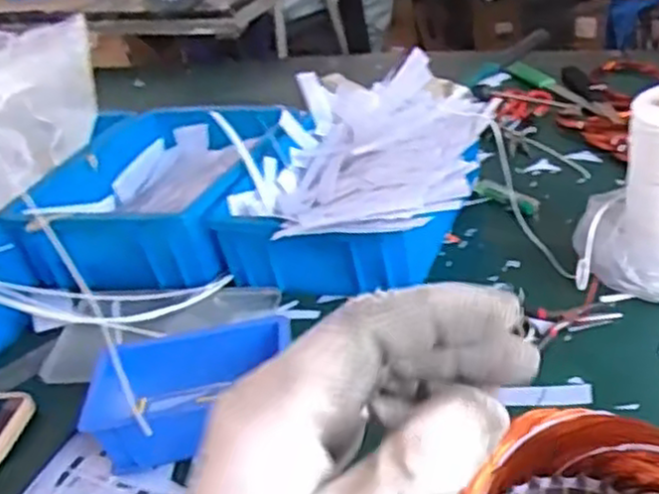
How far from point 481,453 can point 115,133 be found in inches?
31.95

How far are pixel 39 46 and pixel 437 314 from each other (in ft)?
2.702

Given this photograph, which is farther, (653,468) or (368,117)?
(368,117)

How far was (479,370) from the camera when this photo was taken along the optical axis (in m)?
0.220

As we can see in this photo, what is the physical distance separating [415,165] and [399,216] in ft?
0.360

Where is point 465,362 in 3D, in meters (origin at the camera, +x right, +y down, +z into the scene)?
(0.043, 0.036, 0.219)

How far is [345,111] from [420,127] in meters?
0.127

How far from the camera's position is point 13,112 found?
859 mm

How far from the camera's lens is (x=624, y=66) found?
107.6 cm

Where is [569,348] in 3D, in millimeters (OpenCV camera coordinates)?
(199, 83, 572)

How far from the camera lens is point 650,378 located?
529mm

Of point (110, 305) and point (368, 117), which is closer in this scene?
point (110, 305)

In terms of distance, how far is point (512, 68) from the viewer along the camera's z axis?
1123 millimetres

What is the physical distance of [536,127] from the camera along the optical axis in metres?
0.964

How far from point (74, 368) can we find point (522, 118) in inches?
25.82

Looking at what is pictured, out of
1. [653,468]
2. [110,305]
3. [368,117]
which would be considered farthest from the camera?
[368,117]

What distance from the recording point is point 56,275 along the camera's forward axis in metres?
0.776

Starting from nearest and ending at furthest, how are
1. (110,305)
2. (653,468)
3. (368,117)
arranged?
(653,468), (110,305), (368,117)

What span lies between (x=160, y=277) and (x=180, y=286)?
1.9 cm

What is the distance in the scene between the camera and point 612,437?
30.2 cm

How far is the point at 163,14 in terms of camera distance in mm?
1556

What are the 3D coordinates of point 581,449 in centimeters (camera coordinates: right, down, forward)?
(11.5, 9.3, 30.8)
